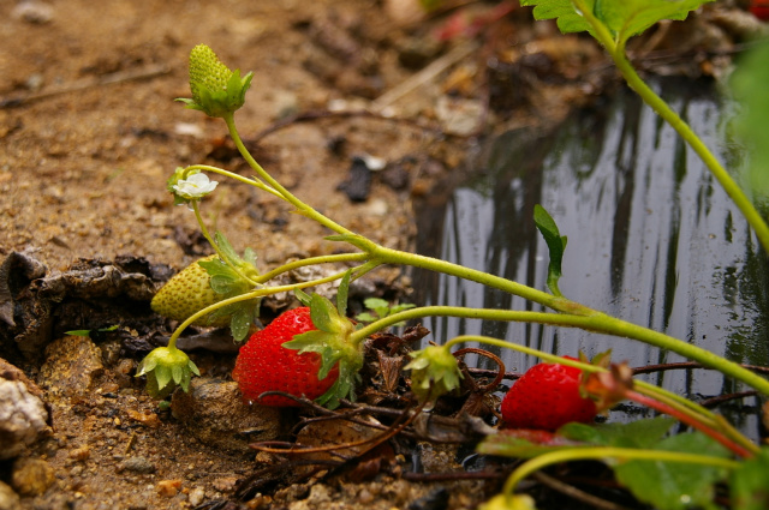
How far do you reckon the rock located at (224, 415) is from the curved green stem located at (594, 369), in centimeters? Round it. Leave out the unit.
13
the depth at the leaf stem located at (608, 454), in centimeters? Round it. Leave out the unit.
27
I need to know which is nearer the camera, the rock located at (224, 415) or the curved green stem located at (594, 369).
curved green stem
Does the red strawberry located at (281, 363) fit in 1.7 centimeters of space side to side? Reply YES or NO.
NO
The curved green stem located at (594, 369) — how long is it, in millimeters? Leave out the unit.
88
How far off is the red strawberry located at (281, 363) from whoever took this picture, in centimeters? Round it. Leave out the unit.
33
